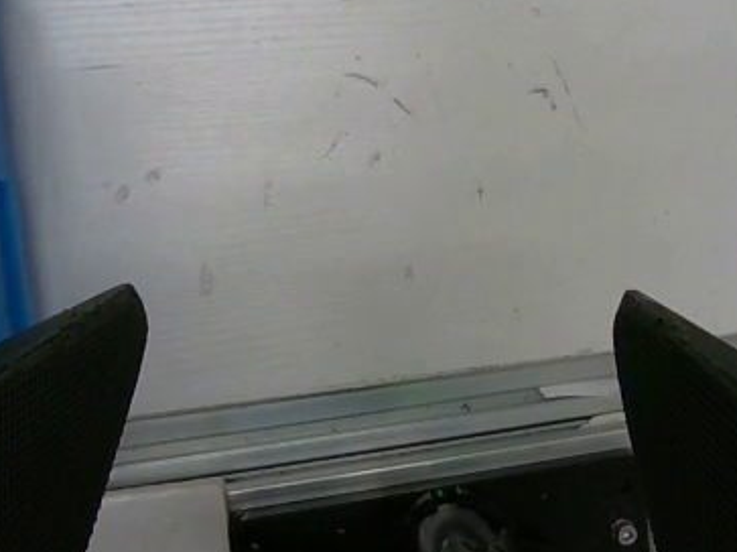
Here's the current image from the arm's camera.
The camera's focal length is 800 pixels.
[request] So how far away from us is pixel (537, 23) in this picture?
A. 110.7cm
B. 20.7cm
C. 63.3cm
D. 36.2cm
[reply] D
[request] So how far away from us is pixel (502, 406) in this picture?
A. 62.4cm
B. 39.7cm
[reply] B
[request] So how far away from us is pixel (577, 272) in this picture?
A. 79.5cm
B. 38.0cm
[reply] B
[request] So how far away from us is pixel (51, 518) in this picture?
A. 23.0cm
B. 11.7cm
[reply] B
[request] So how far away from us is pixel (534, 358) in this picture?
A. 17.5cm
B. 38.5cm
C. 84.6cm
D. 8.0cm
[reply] B
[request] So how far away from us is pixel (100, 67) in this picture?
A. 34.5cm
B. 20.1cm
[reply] A
